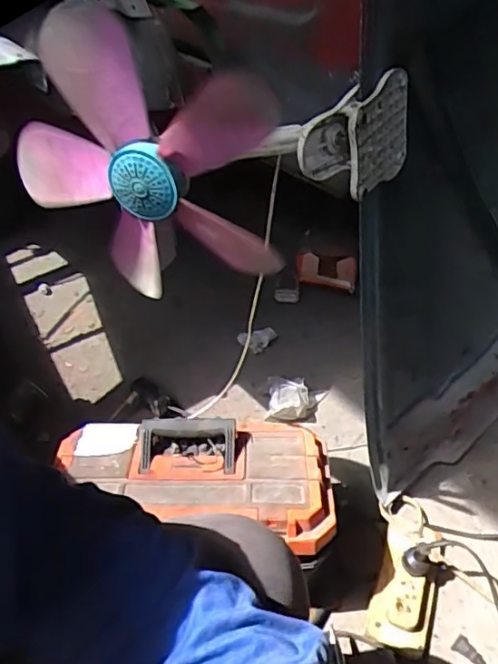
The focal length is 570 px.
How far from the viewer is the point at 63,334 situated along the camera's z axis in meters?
1.304

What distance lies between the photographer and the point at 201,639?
1.049 feet

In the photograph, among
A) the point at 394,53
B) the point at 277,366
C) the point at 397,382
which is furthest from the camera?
the point at 277,366

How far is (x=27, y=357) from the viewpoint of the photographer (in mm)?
1206

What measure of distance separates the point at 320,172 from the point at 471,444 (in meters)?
0.677

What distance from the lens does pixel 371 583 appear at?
0.855 meters

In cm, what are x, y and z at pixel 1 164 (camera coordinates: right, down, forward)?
(-33.3, -22.5, 77.5)

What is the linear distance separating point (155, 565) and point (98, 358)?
937mm

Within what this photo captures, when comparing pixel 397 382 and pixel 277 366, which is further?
pixel 277 366

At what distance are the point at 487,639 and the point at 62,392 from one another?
85.9 cm

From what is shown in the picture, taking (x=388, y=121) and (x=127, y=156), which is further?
(x=388, y=121)

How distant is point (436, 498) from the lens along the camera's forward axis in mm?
981

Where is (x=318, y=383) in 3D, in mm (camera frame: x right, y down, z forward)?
(147, 108, 1196)

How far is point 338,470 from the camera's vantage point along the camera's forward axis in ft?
3.341

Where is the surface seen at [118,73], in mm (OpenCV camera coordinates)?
(-117, -231, 514)

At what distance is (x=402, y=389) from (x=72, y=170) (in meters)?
0.604

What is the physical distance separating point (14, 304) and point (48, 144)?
0.860 meters

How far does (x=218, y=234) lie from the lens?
1.824 feet

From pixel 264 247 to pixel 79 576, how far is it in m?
0.340

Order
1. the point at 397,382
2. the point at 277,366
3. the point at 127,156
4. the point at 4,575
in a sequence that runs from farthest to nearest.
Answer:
1. the point at 277,366
2. the point at 397,382
3. the point at 127,156
4. the point at 4,575

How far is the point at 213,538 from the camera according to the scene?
428 mm

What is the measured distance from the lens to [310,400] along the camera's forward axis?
1.133m

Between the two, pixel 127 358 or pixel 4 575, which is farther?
pixel 127 358
